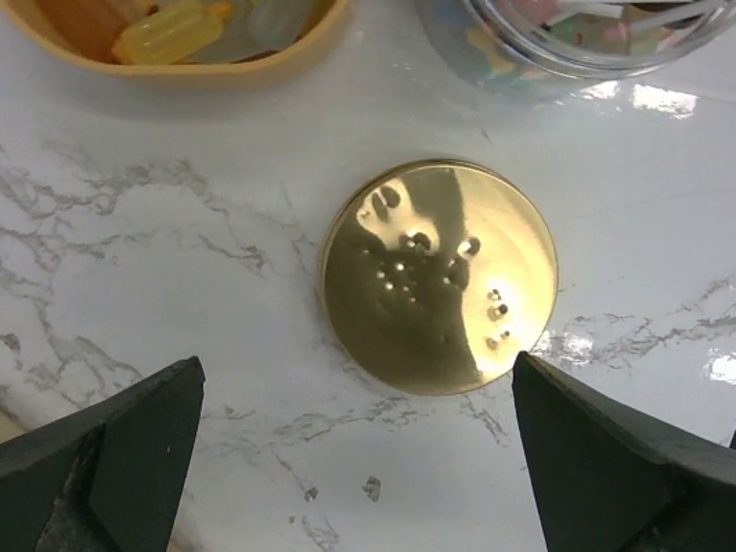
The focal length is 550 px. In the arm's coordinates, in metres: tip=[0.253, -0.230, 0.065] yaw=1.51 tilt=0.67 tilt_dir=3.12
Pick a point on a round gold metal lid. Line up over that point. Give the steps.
Round gold metal lid: pixel (439, 271)
Spot straight below the gripper: (361, 328)
Error right in the picture ≈ 0.027 m
Error up in the picture ≈ 0.020 m
Picture right, in the arm's axes = (cos(yaw), sin(yaw)) = (cos(1.51), sin(1.51)) = (0.061, 0.998)
Picture up, in the arm's axes = (-sin(yaw), cos(yaw)) = (-0.998, 0.061)
Move = error right · picture right + error up · picture up = 0.027 · (0.061, 0.998) + 0.020 · (-0.998, 0.061) = (-0.018, 0.028) m
Goal = tip + move = (0.253, -0.230) + (-0.018, 0.028) = (0.235, -0.202) m
Distance to move = √((-0.018)² + 0.028²) = 0.033 m
Lined up before the move (within 0.02 m)? 0.033 ≥ 0.02, so no
